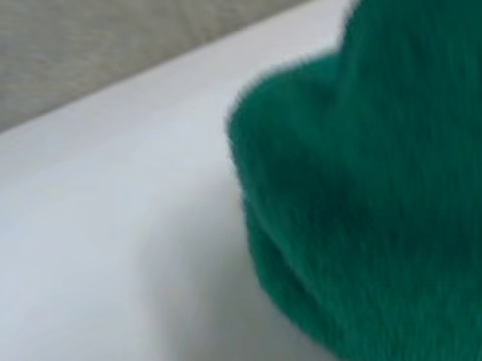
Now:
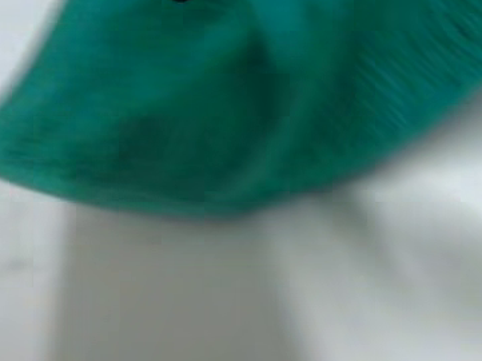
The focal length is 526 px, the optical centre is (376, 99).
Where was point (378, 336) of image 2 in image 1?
out of view
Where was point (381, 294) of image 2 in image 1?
out of view
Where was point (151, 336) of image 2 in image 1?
out of view
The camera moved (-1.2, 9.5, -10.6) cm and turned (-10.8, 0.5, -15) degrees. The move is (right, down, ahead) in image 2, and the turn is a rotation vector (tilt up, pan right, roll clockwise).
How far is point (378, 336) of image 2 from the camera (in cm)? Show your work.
In image 1: out of view, so can't triangulate
Depth by eye ≈ 13.3 cm
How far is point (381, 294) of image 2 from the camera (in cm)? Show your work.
In image 1: out of view, so can't triangulate
Depth by eye ≈ 14.3 cm
